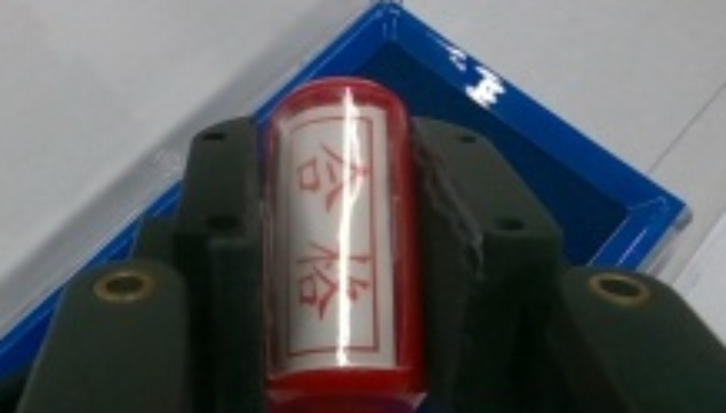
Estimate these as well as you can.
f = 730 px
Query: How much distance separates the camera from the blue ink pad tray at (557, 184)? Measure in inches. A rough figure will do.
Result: Approximately 6in.
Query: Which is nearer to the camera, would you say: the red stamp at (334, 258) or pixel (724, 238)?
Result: The red stamp at (334, 258).
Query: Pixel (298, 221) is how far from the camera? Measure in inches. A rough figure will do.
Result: Approximately 4in.
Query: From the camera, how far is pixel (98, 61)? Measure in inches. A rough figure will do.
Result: Approximately 7in.
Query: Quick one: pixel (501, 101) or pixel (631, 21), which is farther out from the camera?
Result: Pixel (631, 21).
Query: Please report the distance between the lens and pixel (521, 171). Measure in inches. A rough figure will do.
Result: Approximately 6in.
